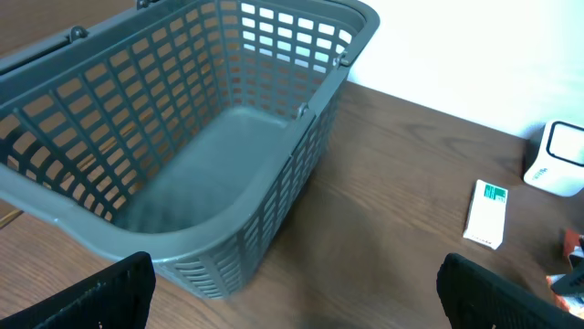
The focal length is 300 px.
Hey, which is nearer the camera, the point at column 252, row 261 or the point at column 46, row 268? the point at column 252, row 261
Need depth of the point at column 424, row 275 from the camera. The camera is 45.1 cm from the point at column 424, row 275.
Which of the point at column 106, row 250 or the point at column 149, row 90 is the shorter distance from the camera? The point at column 106, row 250, it seems.
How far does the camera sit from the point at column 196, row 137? 56.2 cm, roughly.
